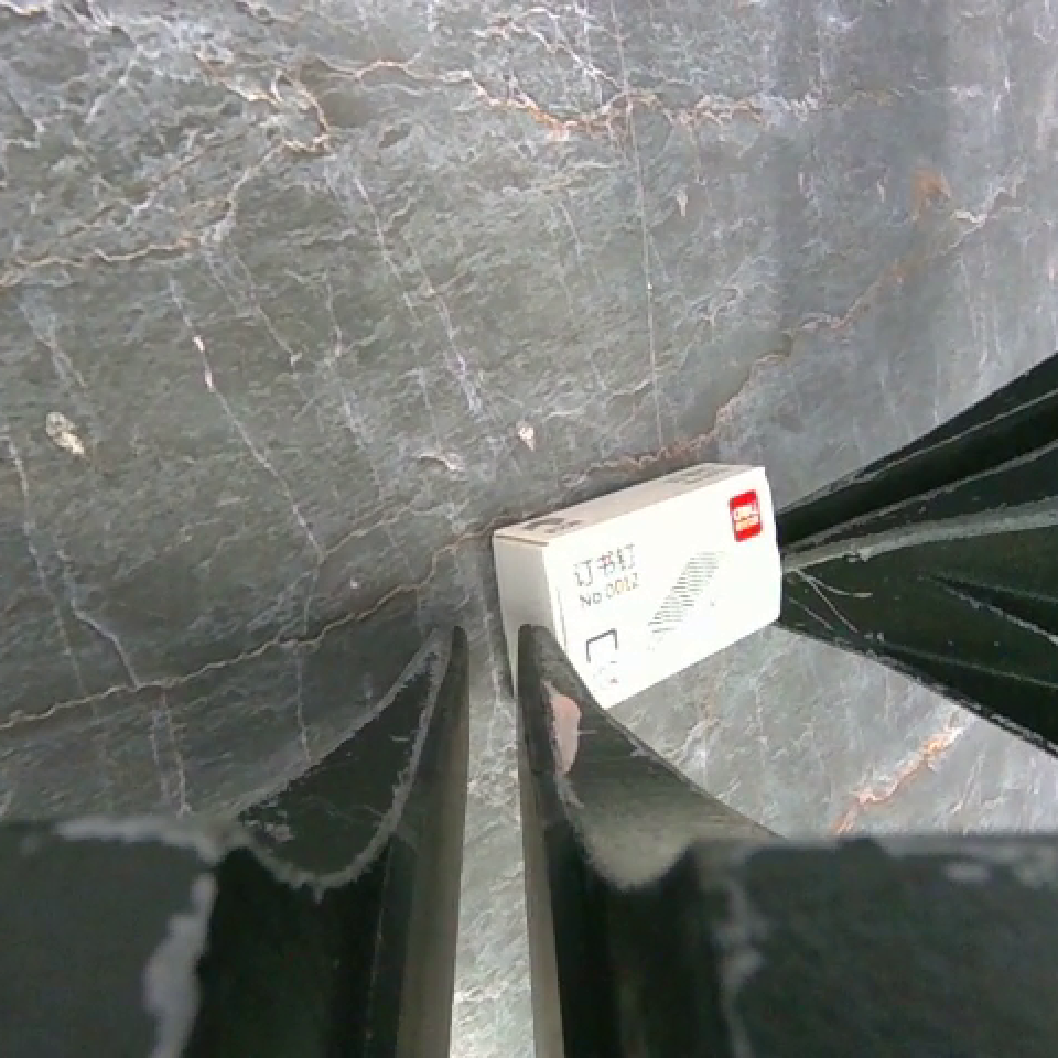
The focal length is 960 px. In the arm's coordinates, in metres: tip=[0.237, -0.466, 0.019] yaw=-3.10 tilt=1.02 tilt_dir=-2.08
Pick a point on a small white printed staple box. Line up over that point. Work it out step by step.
Small white printed staple box: at (644, 578)
Going straight down, the gripper lands at: (461, 644)
Offset right in the image ≈ 0.024 m
Offset up in the image ≈ 0.010 m
Image right, in the arm's axes = (cos(yaw), sin(yaw)) = (cos(-3.10), sin(-3.10)) = (-0.999, -0.042)
Image up, in the arm's axes = (-sin(yaw), cos(yaw)) = (0.042, -0.999)
Move = offset right × image right + offset up × image up = 0.024 × (-0.999, -0.042) + 0.010 × (0.042, -0.999) = (-0.024, -0.011) m
New position = tip + move = (0.237, -0.466) + (-0.024, -0.011) = (0.213, -0.477) m
Distance to move = √((-0.024)² + (-0.011)²) = 0.026 m
Lined up before the move (within 0.02 m)? 0.026 ≥ 0.02, so no
